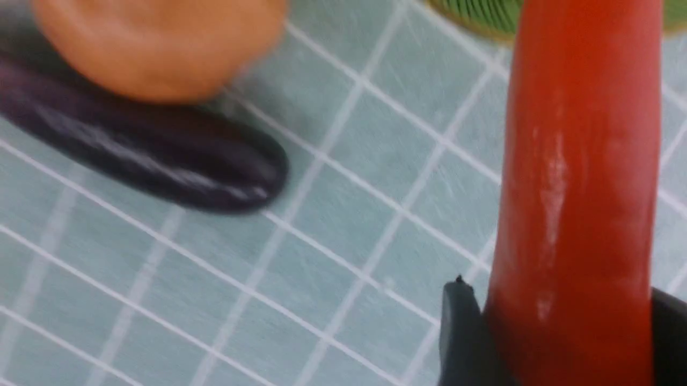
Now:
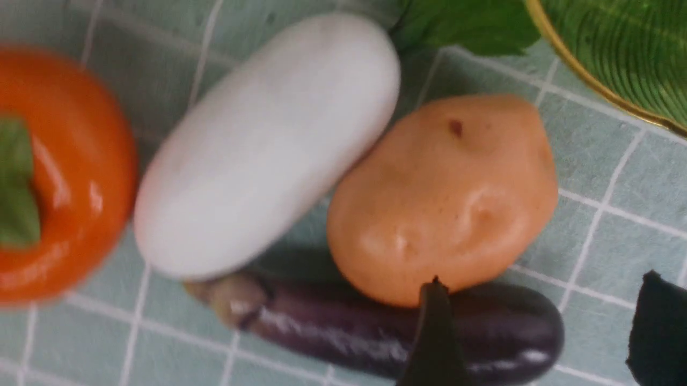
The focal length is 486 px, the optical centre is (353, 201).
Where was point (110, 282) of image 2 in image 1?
out of view
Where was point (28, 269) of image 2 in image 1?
out of view
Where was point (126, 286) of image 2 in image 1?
out of view
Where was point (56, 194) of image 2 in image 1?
out of view
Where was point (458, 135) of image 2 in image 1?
out of view
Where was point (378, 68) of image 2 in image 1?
out of view
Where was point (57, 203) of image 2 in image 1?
out of view
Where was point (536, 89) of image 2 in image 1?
out of view
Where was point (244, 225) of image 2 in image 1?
out of view
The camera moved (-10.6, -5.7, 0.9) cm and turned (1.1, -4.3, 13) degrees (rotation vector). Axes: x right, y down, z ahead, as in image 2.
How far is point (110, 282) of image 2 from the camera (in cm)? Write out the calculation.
In image 1: out of view, so can't triangulate
Depth ≈ 23.6 cm
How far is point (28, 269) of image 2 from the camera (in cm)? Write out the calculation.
In image 1: out of view, so can't triangulate
Depth ≈ 18.0 cm
